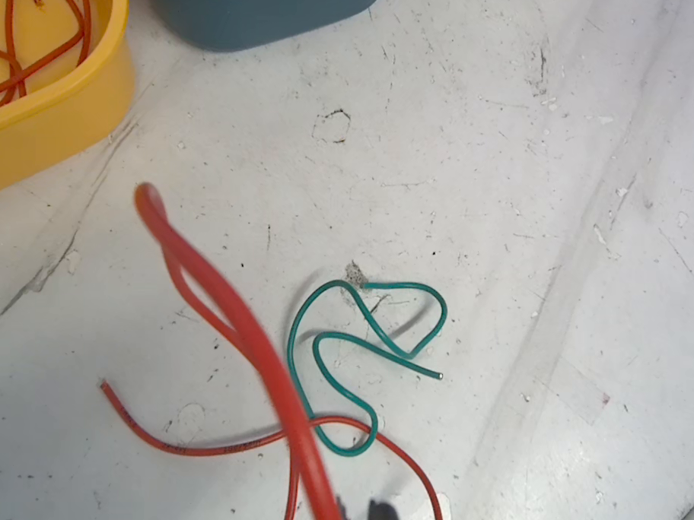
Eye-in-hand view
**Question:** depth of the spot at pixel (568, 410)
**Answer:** about 26.7 centimetres

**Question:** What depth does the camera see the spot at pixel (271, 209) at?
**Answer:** about 27.5 centimetres

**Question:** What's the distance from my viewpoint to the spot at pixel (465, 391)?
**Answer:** about 26.2 centimetres

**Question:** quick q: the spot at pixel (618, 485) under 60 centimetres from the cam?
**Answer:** yes

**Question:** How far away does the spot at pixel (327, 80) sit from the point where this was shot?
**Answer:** about 30.0 centimetres

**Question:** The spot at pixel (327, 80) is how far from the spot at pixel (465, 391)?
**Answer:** about 18.0 centimetres

